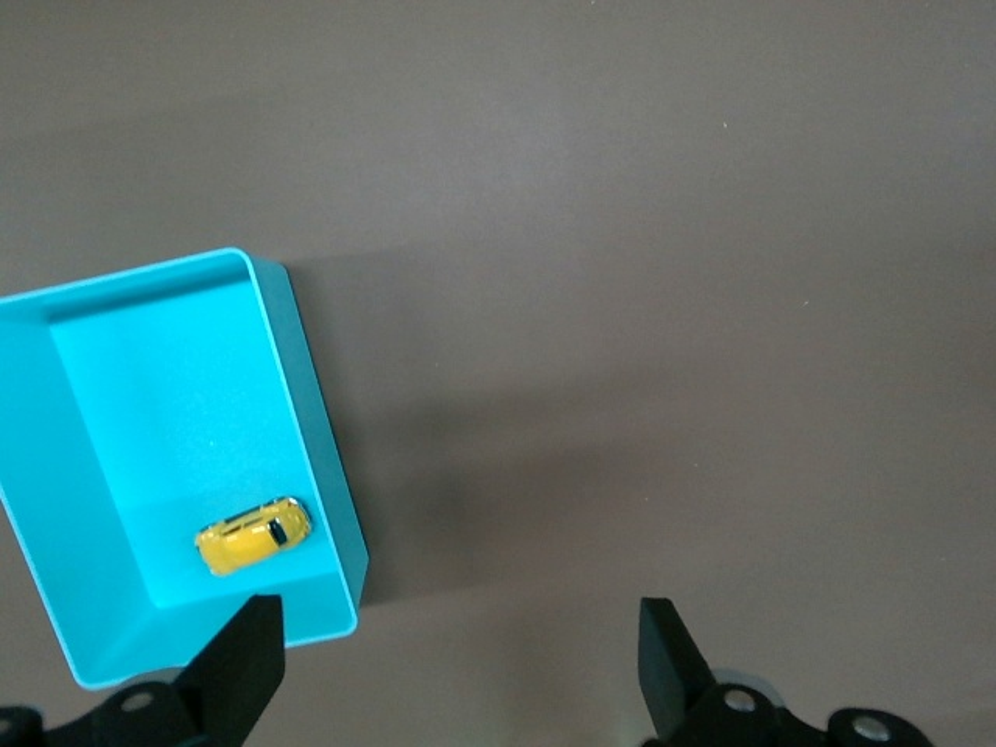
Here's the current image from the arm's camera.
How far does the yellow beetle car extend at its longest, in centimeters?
9.8 centimetres
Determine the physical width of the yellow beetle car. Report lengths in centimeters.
4.5 centimetres
